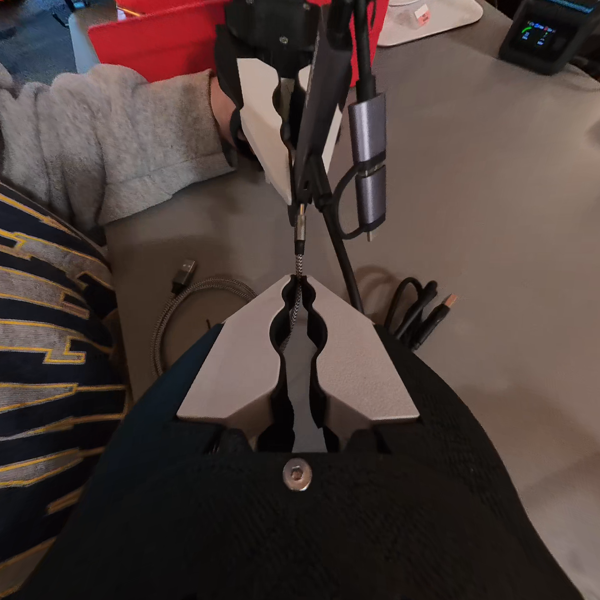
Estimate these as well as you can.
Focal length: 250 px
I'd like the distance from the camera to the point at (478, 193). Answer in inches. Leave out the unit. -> 9.8
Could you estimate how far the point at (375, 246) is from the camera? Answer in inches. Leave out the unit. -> 9.4
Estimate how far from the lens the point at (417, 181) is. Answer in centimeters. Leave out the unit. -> 26.0
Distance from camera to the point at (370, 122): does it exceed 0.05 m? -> Yep.
